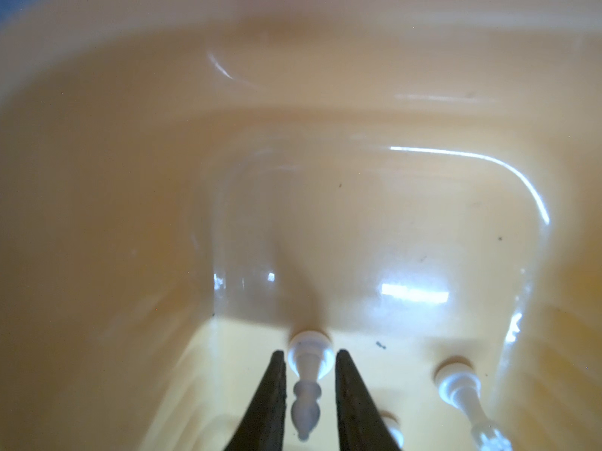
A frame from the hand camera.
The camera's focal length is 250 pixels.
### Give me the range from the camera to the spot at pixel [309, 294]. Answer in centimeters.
10.6cm

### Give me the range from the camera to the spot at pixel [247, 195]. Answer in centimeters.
9.8cm

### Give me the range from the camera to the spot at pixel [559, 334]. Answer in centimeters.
9.2cm

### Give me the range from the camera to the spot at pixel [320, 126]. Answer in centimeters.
8.8cm

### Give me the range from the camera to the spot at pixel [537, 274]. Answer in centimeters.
9.5cm

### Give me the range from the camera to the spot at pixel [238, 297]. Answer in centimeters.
11.1cm

